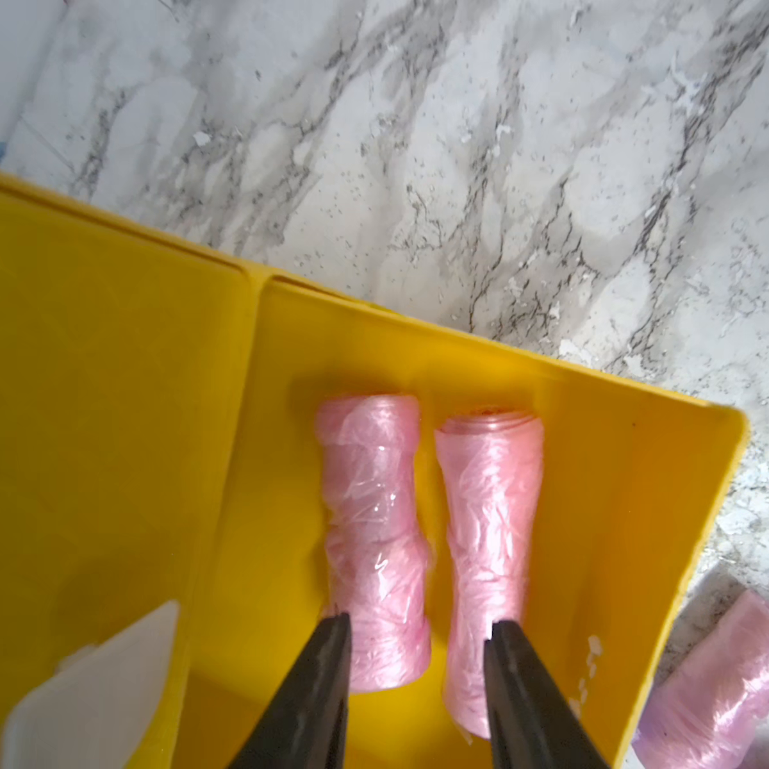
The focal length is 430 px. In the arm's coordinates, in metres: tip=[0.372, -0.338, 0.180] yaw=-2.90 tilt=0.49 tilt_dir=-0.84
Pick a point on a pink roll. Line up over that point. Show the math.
Pink roll: at (750, 663)
Where the gripper would land: (453, 537)
Offset right in the image ≈ 0.126 m
Offset up in the image ≈ -0.072 m
Image right, in the arm's axes = (cos(yaw), sin(yaw)) = (cos(-2.90), sin(-2.90)) = (-0.971, -0.239)
Image up, in the arm's axes = (-sin(yaw), cos(yaw)) = (0.239, -0.971)
Move = offset right * image right + offset up * image up = 0.126 * (-0.971, -0.239) + (-0.072) * (0.239, -0.971) = (-0.140, 0.040) m
Goal = tip + move = (0.372, -0.338) + (-0.140, 0.040) = (0.232, -0.298) m
Distance to move = sqrt((-0.140)^2 + 0.040^2) = 0.146 m
Lined up already (within 0.02 m)? 0.146 >= 0.02, so no
